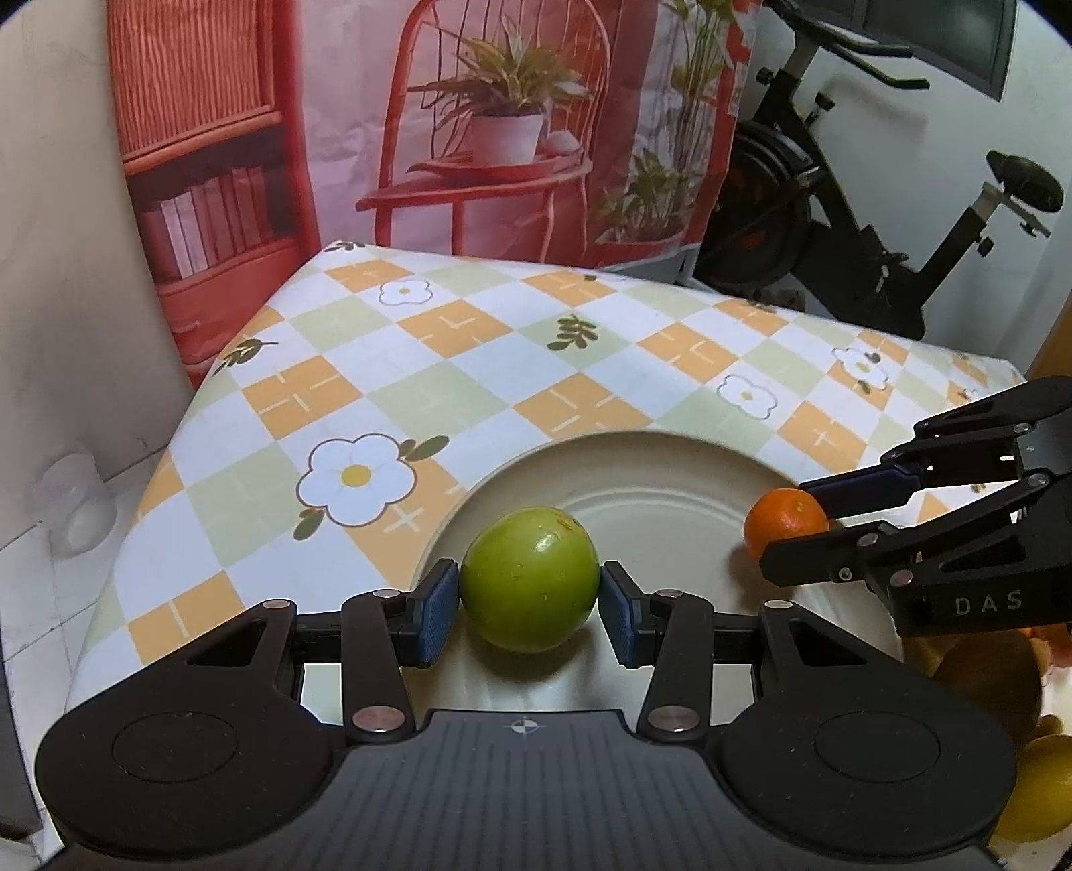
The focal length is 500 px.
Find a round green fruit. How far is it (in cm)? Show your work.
Position in the image: (529, 588)
Opposite edges: (465, 614), (595, 549)
Size in the image = √((595 − 465)² + (614 − 549)²) = 145 px
True size ≈ 4.4 cm
Depth = focal length × true size ÷ size in the image = 500 × 4.4 ÷ 145 = 15.2 cm
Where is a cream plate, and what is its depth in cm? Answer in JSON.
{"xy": [671, 470], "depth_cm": 22.2}
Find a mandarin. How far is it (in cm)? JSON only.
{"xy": [783, 522], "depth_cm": 17.5}
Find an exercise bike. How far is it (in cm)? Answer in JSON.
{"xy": [851, 259], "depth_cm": 99.8}
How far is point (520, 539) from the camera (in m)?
0.145
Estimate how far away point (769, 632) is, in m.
0.083
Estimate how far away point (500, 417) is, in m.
0.262
